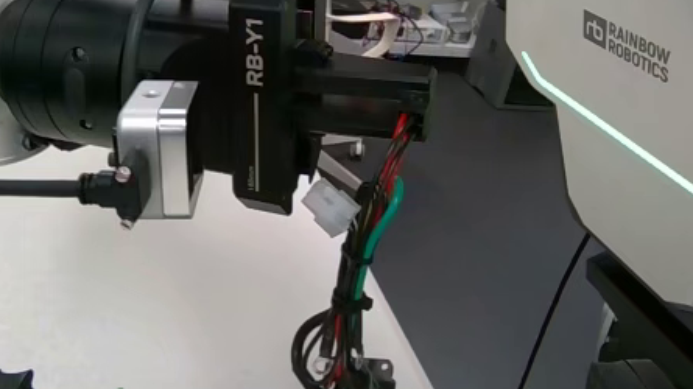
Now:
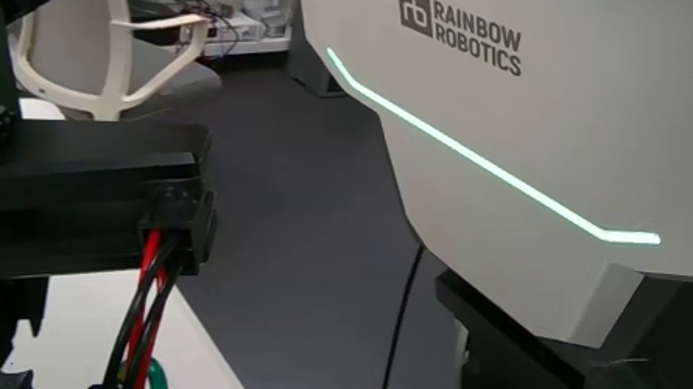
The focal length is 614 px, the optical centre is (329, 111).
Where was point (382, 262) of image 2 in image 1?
[537, 277]
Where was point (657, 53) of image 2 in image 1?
out of view
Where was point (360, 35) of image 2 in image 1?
[550, 43]
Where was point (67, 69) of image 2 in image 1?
hidden
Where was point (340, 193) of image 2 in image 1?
[503, 203]
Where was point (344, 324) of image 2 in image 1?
[490, 328]
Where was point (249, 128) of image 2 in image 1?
hidden
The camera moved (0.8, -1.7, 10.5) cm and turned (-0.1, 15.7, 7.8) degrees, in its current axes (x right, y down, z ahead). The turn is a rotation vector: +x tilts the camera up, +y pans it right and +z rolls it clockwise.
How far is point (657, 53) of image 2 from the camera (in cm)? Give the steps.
Same point in image 1: out of view, so can't triangulate
Depth ≈ 14.9 cm
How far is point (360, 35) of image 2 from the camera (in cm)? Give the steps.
Same point in image 1: (550, 43)
Lens distortion: small
With the camera's turn undone = (550, 43) rotated by (0.1, -15.7, -7.8) degrees = (363, 29)
Parallax in y = 29 - 35 = -6 px, too small to triangulate
Depth ≈ 26.1 cm
